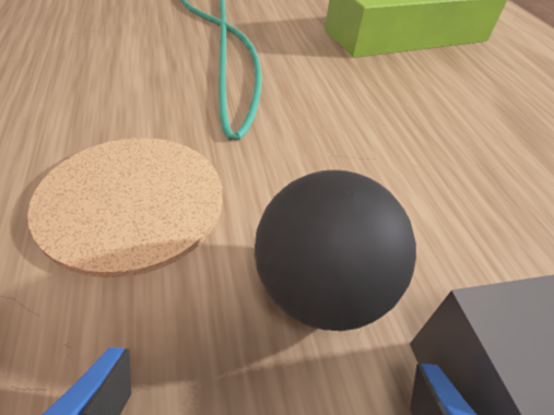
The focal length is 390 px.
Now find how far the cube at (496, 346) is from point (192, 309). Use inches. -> ~4.1 inches
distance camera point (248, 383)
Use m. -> ~0.134 metres
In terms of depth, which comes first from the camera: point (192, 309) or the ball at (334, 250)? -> The ball at (334, 250)
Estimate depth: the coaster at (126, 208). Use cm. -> ~17.8 centimetres
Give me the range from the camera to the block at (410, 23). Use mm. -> ~301 millimetres
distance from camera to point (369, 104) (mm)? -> ~261 millimetres
